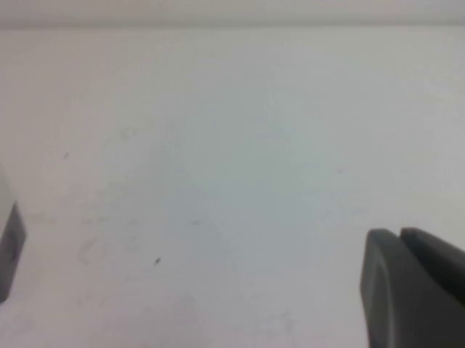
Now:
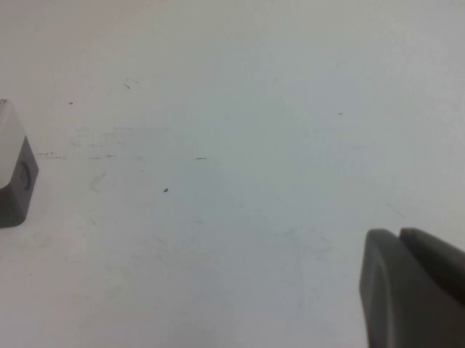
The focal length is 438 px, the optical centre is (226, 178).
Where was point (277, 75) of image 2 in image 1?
[275, 127]
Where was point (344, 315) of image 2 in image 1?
out of view
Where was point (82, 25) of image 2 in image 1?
[78, 69]
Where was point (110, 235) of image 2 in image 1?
[98, 315]
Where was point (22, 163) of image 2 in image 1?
[8, 234]
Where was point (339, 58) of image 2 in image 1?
[338, 109]
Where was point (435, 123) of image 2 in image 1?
[438, 185]
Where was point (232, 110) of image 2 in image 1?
[229, 167]
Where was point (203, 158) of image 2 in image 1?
[198, 222]
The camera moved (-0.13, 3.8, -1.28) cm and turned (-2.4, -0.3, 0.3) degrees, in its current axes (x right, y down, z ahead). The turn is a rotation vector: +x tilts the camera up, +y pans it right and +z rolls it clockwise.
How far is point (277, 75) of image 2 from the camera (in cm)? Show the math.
In image 1: (275, 127)
Lens distortion: small
Without the rotation = (275, 127) rotated by (2.4, 0.3, -0.3) degrees = (277, 108)
Shift in y = 108 - 75 = 33 px
Pixels from centre = 108 - 178 = -70 px
Depth = (focal length * move down - pixels from centre * move ahead) / shift = (438 * 3.8 - (-70) * (-1.28)) / 33 = (1664.4 - 89.6) / 33 = 1574.8 / 33 = 47.7 cm
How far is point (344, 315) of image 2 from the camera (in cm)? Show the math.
In image 1: out of view, so can't triangulate
Depth by eye ~ 24.9 cm
